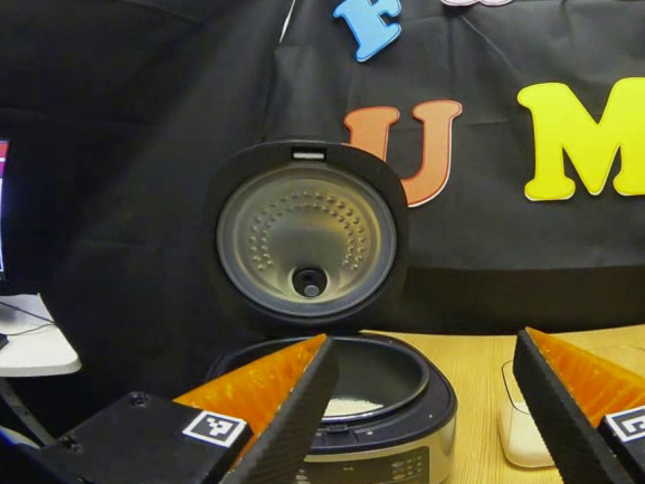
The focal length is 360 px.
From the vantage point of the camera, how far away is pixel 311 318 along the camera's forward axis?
0.406 meters

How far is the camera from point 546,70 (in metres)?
0.548

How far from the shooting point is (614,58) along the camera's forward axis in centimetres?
44.3

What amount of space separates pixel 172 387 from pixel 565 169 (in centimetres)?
114.6

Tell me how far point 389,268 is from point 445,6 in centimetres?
80.4

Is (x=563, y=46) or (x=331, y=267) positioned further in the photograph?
(x=563, y=46)

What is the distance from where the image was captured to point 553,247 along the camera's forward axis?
0.591 metres

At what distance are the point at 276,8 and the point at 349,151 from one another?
1003mm

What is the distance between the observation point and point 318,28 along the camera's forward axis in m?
0.933

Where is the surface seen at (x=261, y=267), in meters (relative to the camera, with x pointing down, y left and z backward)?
(0.033, 0.069, -0.392)

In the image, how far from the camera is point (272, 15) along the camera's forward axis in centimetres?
93.9

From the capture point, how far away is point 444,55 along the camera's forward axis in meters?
0.710

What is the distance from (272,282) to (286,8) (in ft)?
3.554

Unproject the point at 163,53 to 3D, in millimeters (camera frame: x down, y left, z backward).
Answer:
(-526, 474, -769)

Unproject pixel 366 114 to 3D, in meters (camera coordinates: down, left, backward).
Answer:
(-0.366, -0.100, -0.847)

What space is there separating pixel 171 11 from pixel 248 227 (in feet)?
2.781

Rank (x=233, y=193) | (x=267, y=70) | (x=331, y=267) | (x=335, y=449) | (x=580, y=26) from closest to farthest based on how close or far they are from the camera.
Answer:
(x=335, y=449)
(x=233, y=193)
(x=331, y=267)
(x=580, y=26)
(x=267, y=70)

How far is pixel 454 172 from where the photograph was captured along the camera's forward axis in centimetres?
71.6

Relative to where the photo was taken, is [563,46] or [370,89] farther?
[370,89]

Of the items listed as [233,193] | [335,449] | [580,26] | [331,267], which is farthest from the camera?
[580,26]

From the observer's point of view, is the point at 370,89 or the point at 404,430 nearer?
the point at 404,430

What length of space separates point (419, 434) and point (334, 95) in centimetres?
92.2

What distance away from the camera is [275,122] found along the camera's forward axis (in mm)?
971
